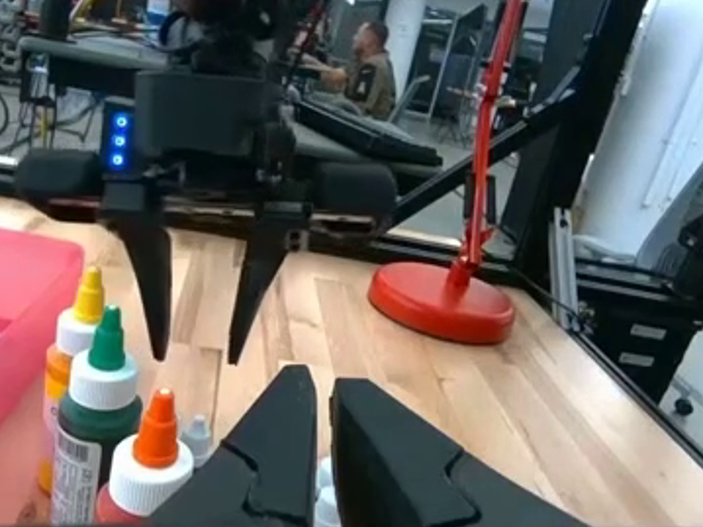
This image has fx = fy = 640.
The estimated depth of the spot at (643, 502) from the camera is 17.3 inches.
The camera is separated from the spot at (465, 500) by 2.6 inches.
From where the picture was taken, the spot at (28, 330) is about 13.8 inches away.
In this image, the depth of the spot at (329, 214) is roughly 12.5 inches.
